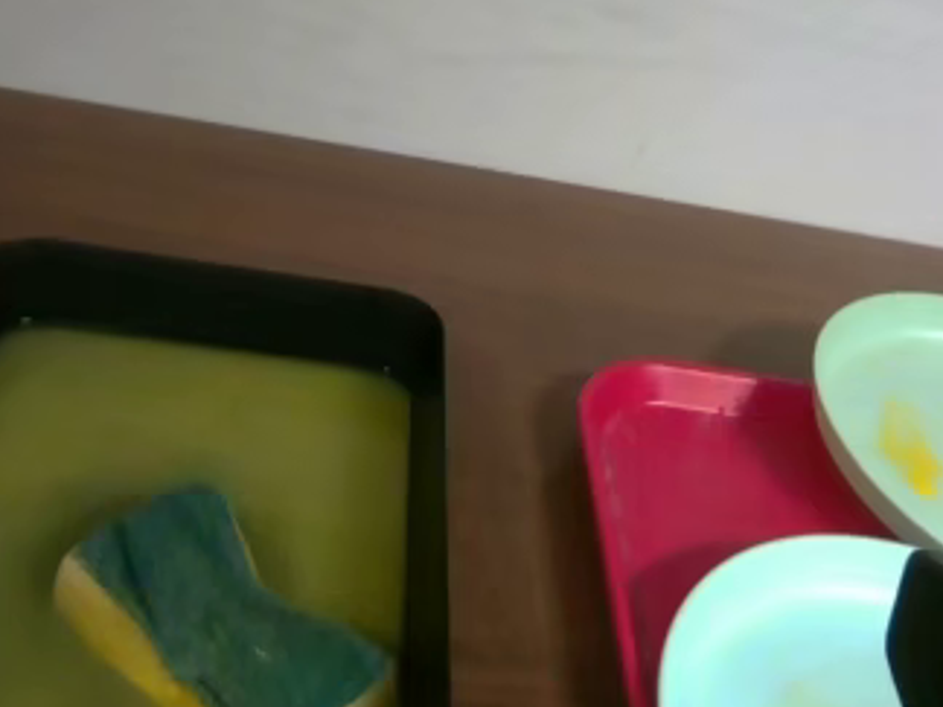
Vertical direction in the photo, the red tray located at (711, 475) to the black tray located at (33, 283): up.
To line the red tray located at (711, 475) up with the gripper, the robot's other arm would have to move it in this image to the left.
The black tray located at (33, 283), when compared with the red tray located at (711, 475) in the photo, sits on the left.
